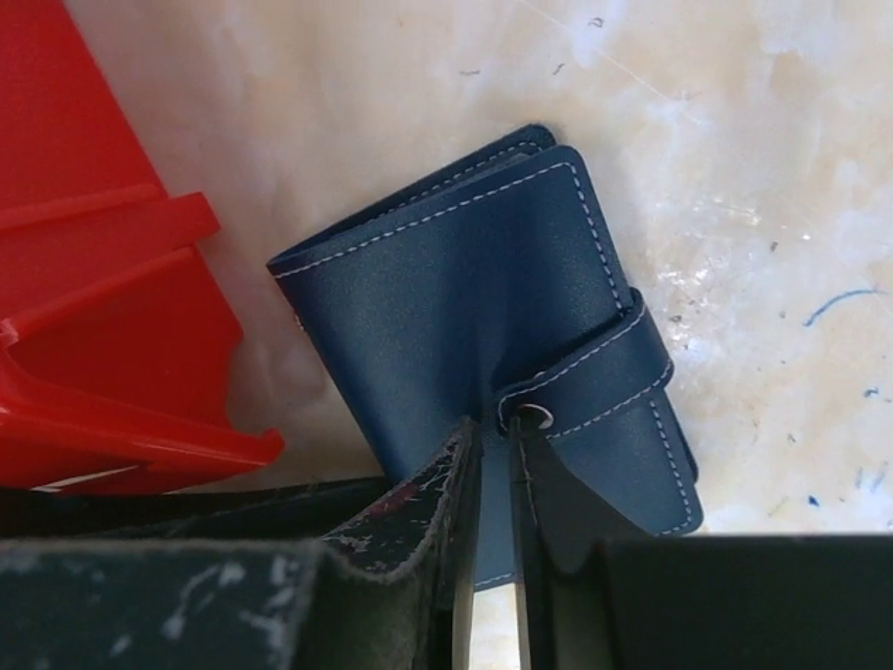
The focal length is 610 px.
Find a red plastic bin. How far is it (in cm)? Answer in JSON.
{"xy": [78, 332], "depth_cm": 10.2}
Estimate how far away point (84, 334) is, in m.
0.103
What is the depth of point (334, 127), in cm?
14.2
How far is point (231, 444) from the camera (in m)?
0.131
